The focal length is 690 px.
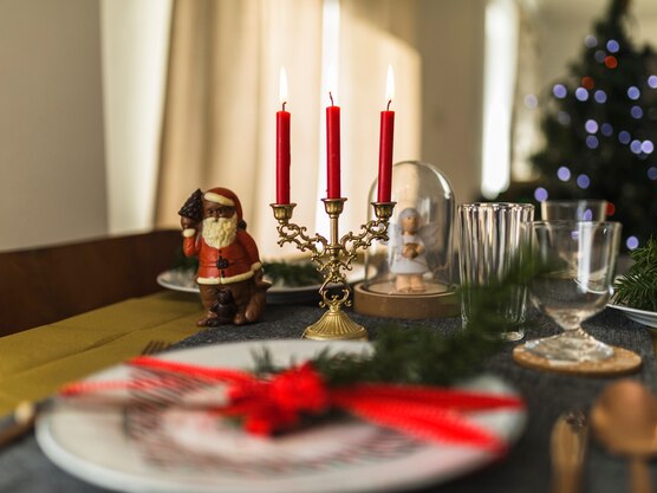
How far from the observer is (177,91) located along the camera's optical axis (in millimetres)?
2171

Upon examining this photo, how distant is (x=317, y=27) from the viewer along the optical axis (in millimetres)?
2839

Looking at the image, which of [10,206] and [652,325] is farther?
[10,206]

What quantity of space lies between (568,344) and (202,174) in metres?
1.71

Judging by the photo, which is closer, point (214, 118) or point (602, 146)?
point (214, 118)

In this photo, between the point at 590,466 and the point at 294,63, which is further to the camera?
the point at 294,63

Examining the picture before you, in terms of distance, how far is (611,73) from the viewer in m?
3.62

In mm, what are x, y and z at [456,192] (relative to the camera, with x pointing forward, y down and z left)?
(4874, -383, -904)

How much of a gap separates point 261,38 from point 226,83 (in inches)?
11.0

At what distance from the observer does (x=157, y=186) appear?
7.14ft

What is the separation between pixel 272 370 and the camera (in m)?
0.58

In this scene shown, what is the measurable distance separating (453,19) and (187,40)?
295 cm

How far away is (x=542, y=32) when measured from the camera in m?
7.24

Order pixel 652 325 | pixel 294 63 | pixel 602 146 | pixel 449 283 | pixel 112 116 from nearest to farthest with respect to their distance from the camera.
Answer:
pixel 652 325
pixel 449 283
pixel 112 116
pixel 294 63
pixel 602 146

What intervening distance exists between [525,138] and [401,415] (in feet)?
22.0

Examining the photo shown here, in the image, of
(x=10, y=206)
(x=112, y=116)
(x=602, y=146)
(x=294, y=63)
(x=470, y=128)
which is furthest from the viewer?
(x=470, y=128)

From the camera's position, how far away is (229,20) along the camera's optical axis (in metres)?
2.31

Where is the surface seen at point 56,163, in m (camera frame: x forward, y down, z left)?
(1.84, -0.22, 0.72)

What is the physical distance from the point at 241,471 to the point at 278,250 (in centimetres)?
231

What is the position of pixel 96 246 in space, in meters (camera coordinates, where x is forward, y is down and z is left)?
(1.31, 0.00, 0.43)

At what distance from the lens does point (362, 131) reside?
3.48 meters

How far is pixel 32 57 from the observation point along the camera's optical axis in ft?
5.70

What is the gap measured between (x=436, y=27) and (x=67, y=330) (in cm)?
418
